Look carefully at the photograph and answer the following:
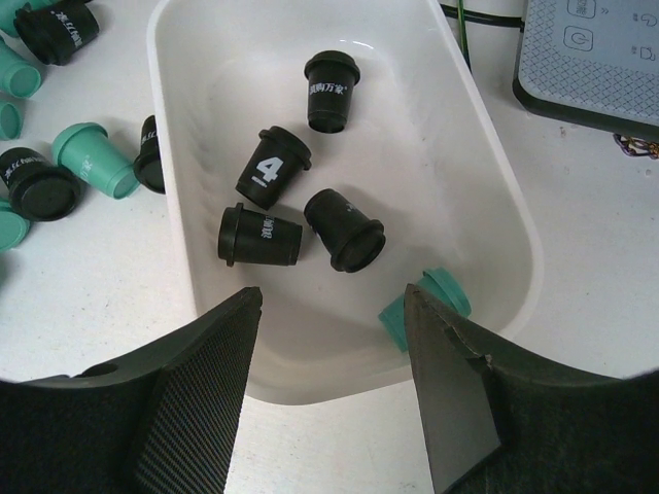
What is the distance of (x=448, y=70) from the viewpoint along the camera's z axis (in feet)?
0.726

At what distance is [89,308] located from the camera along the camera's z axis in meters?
0.236

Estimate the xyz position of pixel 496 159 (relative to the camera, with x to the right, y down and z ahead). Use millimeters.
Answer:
(80, -44, 197)

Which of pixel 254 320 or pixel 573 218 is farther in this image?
pixel 573 218

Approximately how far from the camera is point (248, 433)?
0.218m

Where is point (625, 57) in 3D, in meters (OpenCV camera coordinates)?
(0.174, -0.115, 0.238)

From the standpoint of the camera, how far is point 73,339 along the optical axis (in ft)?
0.758

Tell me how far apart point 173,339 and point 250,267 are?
14.9 cm

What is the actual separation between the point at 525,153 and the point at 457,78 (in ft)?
0.300

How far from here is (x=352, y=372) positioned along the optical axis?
21.9cm

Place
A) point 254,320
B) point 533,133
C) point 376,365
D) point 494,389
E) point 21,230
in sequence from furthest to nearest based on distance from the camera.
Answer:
1. point 533,133
2. point 21,230
3. point 376,365
4. point 254,320
5. point 494,389

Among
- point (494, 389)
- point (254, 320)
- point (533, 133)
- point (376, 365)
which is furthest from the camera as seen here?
point (533, 133)

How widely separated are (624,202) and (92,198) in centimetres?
34.6

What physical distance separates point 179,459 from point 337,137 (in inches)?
8.96

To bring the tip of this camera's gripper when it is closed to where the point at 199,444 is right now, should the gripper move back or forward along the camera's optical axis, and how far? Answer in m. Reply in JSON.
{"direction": "back", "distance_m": 0.064}

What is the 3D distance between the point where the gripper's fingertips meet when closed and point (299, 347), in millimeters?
90

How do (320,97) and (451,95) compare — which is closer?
(451,95)

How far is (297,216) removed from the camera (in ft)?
0.829

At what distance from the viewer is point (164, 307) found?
0.237 meters

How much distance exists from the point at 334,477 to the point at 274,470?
0.104ft

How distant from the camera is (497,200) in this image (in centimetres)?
20.2

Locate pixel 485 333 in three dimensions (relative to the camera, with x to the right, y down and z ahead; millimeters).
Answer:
(37, 20, 97)

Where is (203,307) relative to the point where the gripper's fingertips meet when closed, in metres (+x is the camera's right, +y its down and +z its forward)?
(-0.052, 0.008, 0.033)

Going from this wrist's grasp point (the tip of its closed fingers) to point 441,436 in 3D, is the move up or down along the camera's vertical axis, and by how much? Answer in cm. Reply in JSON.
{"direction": "down", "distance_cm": 2.9}

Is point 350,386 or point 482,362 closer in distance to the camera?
point 482,362

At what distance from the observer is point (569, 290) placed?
0.245 m

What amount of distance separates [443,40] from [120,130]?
0.213 metres
